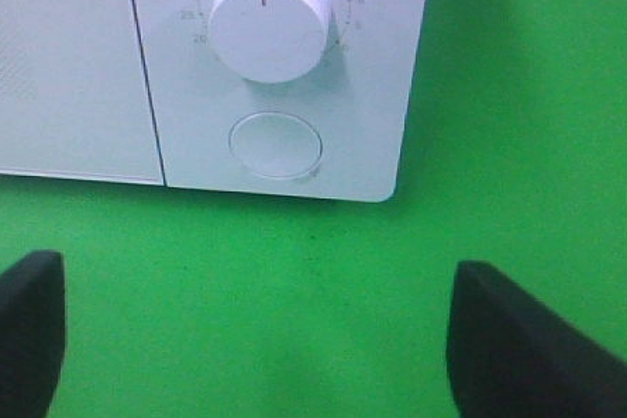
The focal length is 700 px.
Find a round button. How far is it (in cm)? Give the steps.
Pixel: (278, 145)
Opposite edges: (230, 142), (322, 150)
Size in pixels = √((322 - 230)² + (150 - 142)²) = 92 px
True size ≈ 3.5 cm
Distance from the camera = focal length × true size / size in pixels = 700 × 3.5 / 92 = 26.6 cm
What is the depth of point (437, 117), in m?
0.345
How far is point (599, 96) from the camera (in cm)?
35.8
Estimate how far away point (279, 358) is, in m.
0.252
